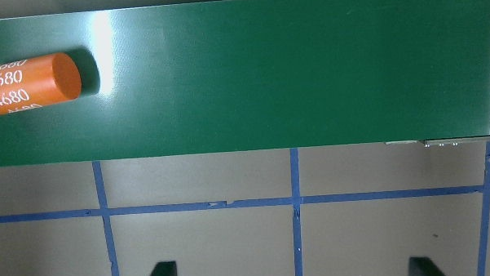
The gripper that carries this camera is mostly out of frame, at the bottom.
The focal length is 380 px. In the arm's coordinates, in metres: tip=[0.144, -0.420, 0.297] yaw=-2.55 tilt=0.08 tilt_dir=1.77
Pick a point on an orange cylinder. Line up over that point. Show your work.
Orange cylinder: at (42, 81)
Where the gripper would land: (281, 150)
Offset right in the picture ≈ -0.222 m
Offset up in the picture ≈ 0.075 m
Picture right, in the arm's axes = (cos(yaw), sin(yaw)) = (cos(-2.55), sin(-2.55)) = (-0.830, -0.558)
Picture up, in the arm's axes = (-sin(yaw), cos(yaw)) = (0.558, -0.830)
Move = offset right * picture right + offset up * picture up = -0.222 * (-0.830, -0.558) + 0.075 * (0.558, -0.830) = (0.226, 0.062) m
New position = tip + move = (0.144, -0.420) + (0.226, 0.062) = (0.370, -0.358) m
Distance to move = sqrt(0.226^2 + 0.062^2) = 0.234 m
Lined up before the move (within 0.02 m)? 0.234 >= 0.02, so no
